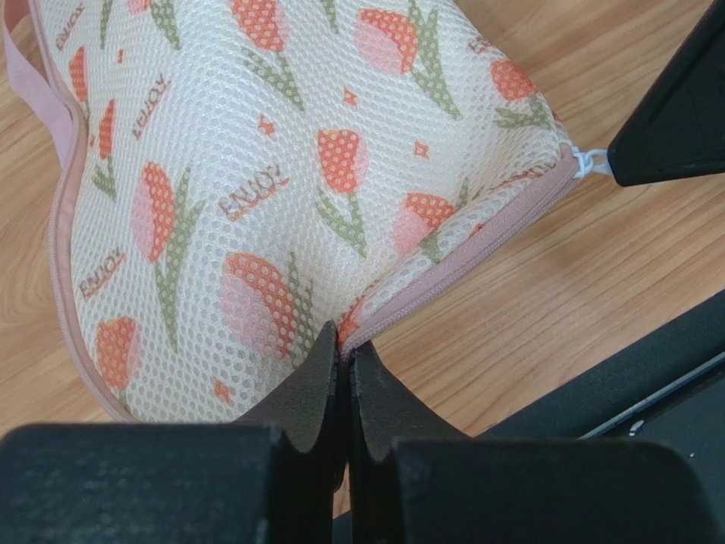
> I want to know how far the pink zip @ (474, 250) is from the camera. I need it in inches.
around 5.1in
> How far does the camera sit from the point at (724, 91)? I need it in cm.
around 11.4cm
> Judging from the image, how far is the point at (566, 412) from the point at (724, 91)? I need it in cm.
around 13.8cm
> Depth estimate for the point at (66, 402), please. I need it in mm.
around 232mm
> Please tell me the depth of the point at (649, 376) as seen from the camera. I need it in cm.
around 20.6cm
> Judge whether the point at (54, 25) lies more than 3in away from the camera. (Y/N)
Y
